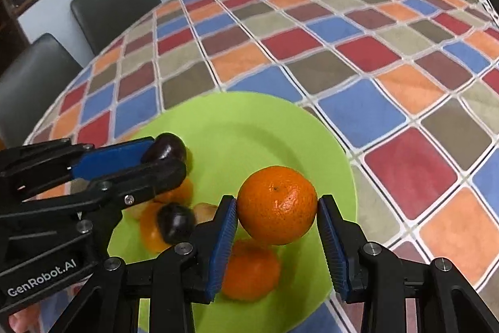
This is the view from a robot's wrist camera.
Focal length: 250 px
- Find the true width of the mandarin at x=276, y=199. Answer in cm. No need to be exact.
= 4
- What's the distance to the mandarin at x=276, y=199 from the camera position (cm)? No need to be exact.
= 11
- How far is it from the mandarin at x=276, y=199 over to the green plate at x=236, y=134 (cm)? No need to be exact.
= 12
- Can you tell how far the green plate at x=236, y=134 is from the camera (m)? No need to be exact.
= 0.22
